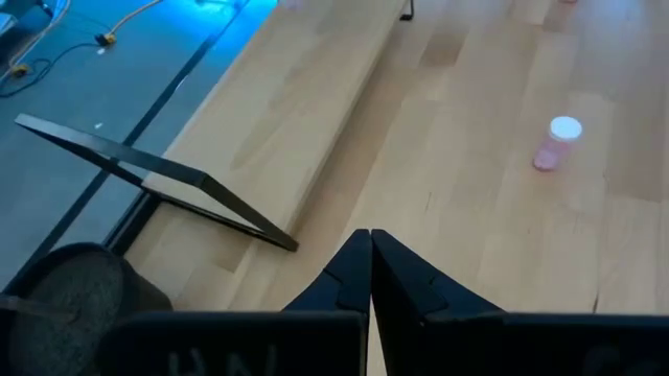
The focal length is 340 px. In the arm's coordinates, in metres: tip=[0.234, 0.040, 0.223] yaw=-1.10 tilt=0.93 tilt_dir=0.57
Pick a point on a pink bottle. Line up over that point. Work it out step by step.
Pink bottle: pixel (566, 125)
Spot straight below the gripper: (385, 351)
Error right in the picture ≈ 0.185 m
Error up in the picture ≈ 0.180 m
Picture right, in the arm's axes = (cos(yaw), sin(yaw)) = (cos(-1.10), sin(-1.10)) = (0.454, -0.891)
Picture up, in the arm's axes = (-sin(yaw), cos(yaw)) = (0.891, 0.454)
Move = error right × picture right + error up × picture up = 0.185 × (0.454, -0.891) + 0.180 × (0.891, 0.454) = (0.244, -0.083) m
Target = tip + move = (0.234, 0.040) + (0.244, -0.083) = (0.478, -0.043) m
Distance to move = √(0.244² + (-0.083)²) = 0.258 m
Already lined up (within 0.02 m)? 0.258 ≥ 0.02, so no
